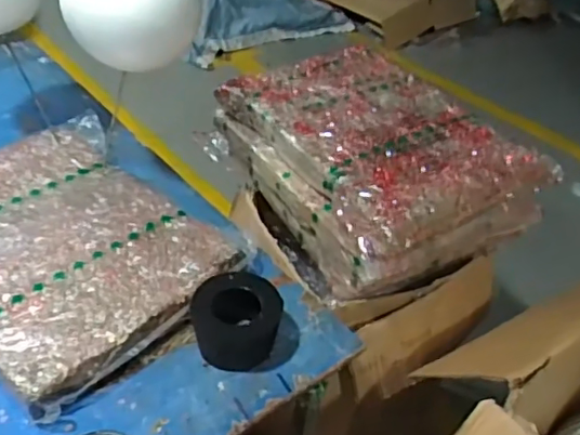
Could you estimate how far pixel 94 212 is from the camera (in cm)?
97.6

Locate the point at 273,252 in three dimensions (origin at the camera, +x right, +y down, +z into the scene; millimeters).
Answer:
(-29, 61, 1050)

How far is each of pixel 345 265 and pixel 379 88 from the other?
0.447 m

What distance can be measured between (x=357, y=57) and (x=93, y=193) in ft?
2.138

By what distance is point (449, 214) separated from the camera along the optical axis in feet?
3.116

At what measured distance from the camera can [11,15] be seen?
105.5cm

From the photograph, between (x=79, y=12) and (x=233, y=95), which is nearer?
(x=79, y=12)

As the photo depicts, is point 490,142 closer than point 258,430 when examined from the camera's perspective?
Yes

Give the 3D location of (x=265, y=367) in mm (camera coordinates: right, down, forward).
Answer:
(-33, 203, 828)

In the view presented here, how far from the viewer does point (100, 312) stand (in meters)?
0.807

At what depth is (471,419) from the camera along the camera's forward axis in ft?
2.589

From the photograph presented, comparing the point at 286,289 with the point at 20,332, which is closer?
the point at 20,332

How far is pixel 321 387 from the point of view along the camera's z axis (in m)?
0.921

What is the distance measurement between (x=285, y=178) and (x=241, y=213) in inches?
6.83

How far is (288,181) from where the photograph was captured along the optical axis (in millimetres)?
1064

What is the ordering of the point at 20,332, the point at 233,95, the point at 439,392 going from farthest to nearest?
the point at 439,392, the point at 233,95, the point at 20,332

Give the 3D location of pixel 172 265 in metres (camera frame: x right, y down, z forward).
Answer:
(-0.168, 0.069, 0.878)

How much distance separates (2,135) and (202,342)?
73.4 centimetres

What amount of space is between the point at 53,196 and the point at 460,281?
71.1 cm

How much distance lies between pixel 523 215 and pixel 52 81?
1.086 meters

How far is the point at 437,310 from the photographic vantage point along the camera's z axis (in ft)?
3.505

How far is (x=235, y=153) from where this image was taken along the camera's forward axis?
1.214 metres

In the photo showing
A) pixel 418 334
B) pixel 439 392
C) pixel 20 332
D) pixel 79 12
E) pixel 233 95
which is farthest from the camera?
pixel 439 392
